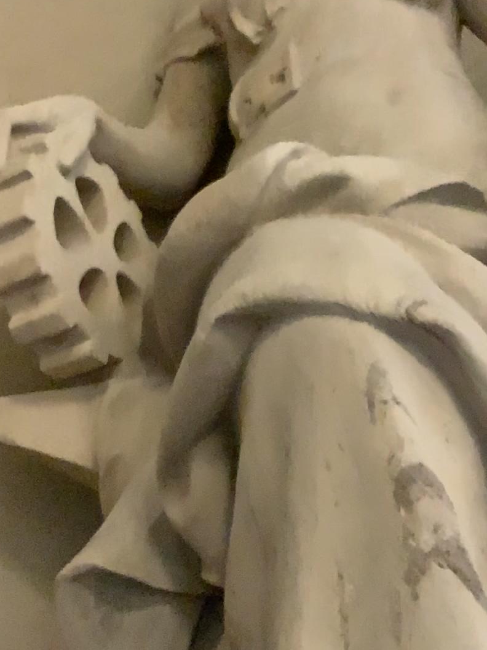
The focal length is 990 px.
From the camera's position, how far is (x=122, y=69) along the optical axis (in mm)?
2828

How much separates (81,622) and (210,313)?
0.58 m

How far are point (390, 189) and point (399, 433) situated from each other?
0.65 metres

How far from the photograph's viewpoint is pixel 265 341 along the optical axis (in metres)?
1.26

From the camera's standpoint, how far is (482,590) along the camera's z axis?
3.36 ft

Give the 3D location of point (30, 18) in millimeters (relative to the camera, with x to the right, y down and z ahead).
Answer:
(-577, -830, 2712)

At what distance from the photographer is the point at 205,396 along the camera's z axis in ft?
4.45

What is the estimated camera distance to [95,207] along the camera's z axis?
6.66ft

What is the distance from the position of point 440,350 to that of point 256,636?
0.42m

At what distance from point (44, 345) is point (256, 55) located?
0.86 metres

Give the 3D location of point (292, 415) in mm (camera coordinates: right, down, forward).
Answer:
(58, 105, 1159)

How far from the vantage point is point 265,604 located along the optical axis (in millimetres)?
1194

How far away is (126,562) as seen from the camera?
5.21 ft

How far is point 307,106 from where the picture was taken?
2082 mm

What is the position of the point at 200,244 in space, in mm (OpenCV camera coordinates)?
(-69, -130, 1613)

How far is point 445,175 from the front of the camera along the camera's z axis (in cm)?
171
